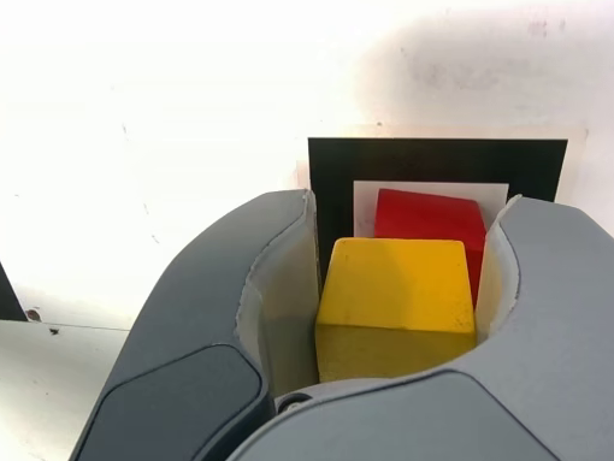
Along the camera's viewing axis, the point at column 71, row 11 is 18 cm out.
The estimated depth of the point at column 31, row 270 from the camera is 25 cm.
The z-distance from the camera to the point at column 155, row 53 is 18 cm.
